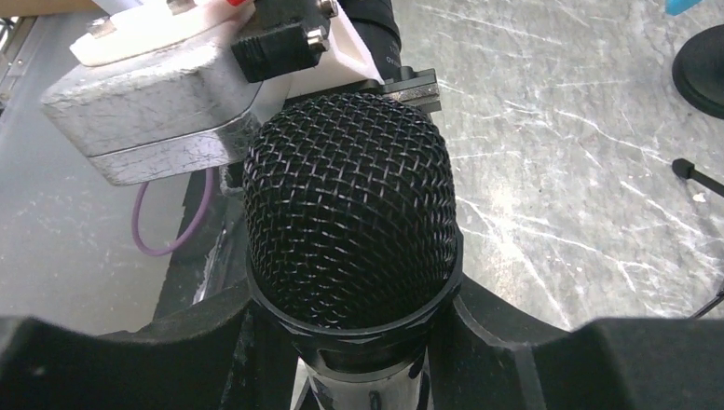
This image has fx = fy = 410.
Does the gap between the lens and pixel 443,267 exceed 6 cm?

yes

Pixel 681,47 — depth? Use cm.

Depth: 41.7 cm.

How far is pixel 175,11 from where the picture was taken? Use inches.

Looks like 3.1 in.

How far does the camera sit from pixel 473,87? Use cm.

Roughly 47.4 cm.

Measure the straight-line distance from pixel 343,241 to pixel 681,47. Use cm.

They're about 52.0 cm apart.

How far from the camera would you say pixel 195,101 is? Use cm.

Approximately 7.7 cm.

